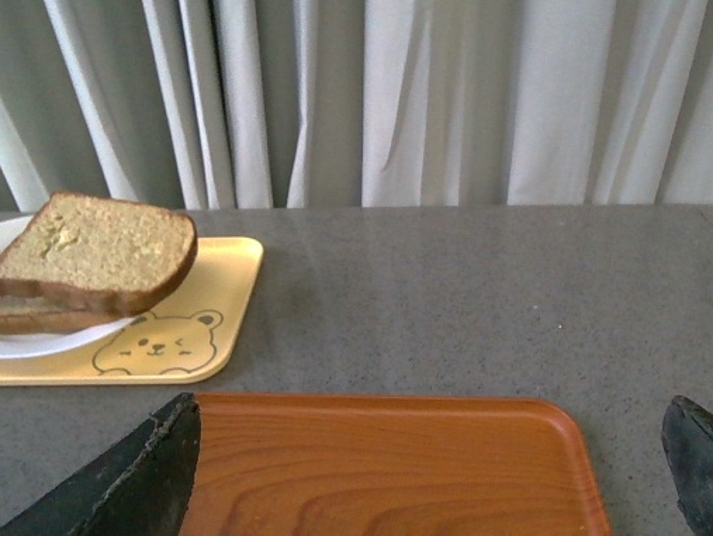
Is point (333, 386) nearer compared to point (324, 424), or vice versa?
point (324, 424)

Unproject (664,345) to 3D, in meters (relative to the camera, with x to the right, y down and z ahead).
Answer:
(0.266, 0.067, 0.466)

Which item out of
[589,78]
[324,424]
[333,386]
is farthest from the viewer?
[589,78]

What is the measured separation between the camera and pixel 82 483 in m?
0.07

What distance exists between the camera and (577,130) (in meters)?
0.63

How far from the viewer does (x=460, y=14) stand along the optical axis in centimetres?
58.6

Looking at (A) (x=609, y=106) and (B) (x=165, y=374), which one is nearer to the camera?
(B) (x=165, y=374)

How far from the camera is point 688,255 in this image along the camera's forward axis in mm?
588

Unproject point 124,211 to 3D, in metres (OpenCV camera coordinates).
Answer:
(-0.200, -0.048, 0.495)

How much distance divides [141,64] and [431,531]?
0.59 metres

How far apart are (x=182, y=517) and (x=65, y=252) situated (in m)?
0.45

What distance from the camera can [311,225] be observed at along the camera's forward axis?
0.68 meters

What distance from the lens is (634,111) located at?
60.9 centimetres

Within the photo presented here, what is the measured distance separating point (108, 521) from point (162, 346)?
1.474 feet

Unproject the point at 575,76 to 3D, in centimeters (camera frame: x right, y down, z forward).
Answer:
(23.5, -20.5, 59.3)

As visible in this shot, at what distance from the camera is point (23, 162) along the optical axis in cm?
71.7

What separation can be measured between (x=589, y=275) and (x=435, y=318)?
17.9 cm

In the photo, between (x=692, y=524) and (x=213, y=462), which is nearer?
(x=692, y=524)

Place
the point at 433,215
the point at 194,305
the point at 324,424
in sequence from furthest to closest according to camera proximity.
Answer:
the point at 433,215, the point at 194,305, the point at 324,424

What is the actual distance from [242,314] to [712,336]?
1.387ft

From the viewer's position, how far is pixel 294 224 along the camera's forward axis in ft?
2.25

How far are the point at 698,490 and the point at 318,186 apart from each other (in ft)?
2.16

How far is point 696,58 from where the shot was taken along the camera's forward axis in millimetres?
589
